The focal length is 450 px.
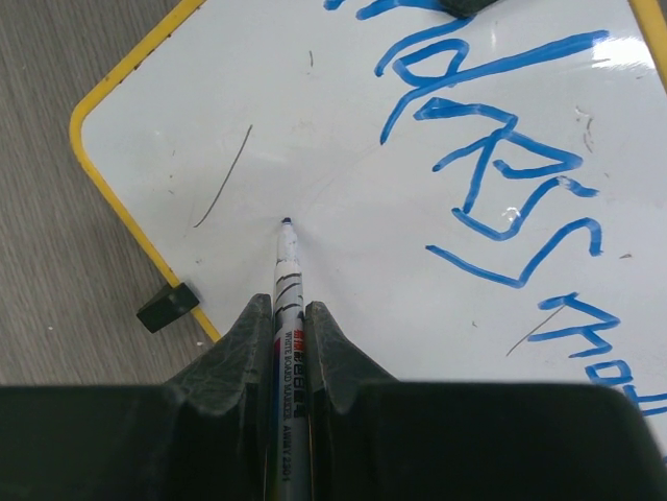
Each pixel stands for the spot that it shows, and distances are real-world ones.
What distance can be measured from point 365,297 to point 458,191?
6.2 cm

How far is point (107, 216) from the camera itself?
0.233 m

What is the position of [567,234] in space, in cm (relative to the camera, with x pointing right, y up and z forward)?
(8.4, 0.6, 16.9)

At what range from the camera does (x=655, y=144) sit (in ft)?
0.490

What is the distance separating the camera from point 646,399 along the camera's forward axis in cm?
18.8

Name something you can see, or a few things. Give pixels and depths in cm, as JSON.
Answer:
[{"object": "whiteboard", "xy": [175, 136], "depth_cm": 19.5}, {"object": "marker", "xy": [288, 266], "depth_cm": 15.7}]

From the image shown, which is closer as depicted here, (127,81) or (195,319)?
(127,81)

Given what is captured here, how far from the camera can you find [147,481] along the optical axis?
3.4 cm

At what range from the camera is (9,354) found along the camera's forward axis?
21.0cm

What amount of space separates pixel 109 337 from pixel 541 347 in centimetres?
20.9

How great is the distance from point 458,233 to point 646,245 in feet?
0.205

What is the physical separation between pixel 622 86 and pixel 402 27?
0.230 feet

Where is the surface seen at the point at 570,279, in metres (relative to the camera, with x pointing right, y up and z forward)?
(0.089, -0.011, 0.176)

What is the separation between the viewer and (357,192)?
18.3 centimetres

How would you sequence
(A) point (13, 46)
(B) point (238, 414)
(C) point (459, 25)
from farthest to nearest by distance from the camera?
(A) point (13, 46) → (C) point (459, 25) → (B) point (238, 414)

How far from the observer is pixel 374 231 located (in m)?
0.189

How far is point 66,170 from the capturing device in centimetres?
22.4

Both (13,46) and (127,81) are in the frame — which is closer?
(127,81)
